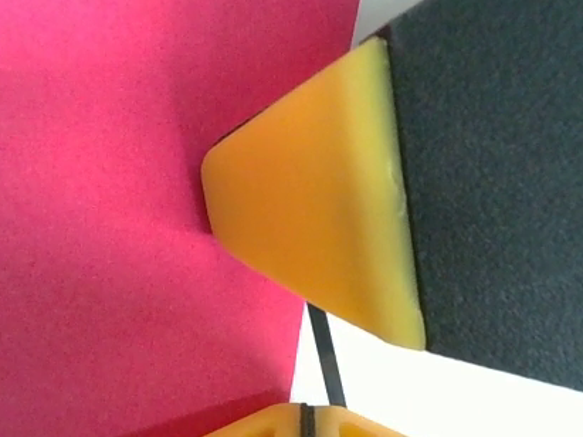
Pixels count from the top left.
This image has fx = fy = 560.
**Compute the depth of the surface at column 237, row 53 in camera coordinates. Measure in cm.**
From the viewpoint of this photo, the surface at column 237, row 53 is 9.5 cm away.

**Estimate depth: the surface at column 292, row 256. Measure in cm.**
Measured from the camera, the surface at column 292, row 256 is 7.2 cm away.

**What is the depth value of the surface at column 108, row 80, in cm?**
The distance between the lens and the surface at column 108, row 80 is 8.1 cm.

